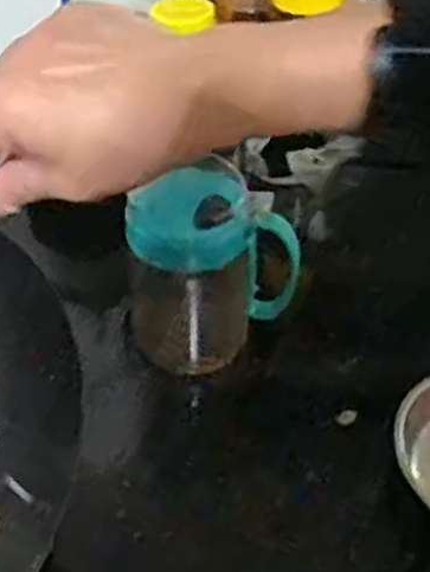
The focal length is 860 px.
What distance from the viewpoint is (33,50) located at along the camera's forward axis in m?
0.329

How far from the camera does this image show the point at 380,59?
1.019 ft

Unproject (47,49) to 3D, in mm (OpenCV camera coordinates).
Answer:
(-66, -93, 330)

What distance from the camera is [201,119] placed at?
325mm

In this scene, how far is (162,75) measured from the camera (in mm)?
324

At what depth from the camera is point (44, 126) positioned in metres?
0.323

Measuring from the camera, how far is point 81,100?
32.2cm

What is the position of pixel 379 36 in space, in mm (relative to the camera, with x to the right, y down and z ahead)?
(61, -92, 310)

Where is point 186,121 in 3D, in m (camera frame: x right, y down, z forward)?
(-0.011, -0.063, 0.325)

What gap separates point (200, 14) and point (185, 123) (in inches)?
19.23

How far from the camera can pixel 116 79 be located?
0.323 meters

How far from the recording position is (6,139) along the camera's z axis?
0.326 meters

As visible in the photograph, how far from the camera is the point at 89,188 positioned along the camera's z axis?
1.131 ft
